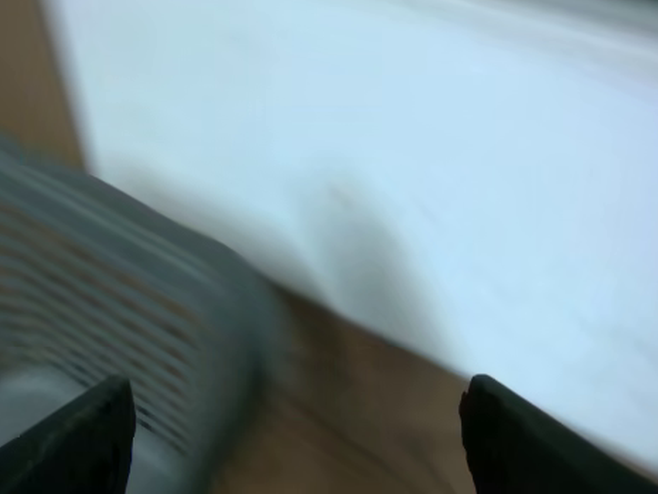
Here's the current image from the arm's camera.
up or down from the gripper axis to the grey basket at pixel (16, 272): Down.
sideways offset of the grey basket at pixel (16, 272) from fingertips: Left by 20.6 cm.
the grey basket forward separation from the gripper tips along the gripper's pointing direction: 22.1 cm.
